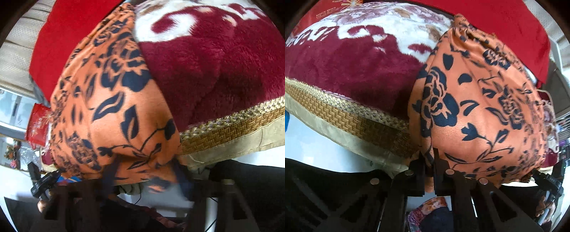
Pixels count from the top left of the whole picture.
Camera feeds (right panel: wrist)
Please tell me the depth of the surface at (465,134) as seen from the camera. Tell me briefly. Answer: The surface at (465,134) has a depth from the camera of 0.105 metres.
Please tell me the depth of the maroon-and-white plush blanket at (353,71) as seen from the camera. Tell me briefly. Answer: The maroon-and-white plush blanket at (353,71) has a depth from the camera of 0.098 metres.
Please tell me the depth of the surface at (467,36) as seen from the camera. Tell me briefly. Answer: The surface at (467,36) has a depth from the camera of 0.147 metres.
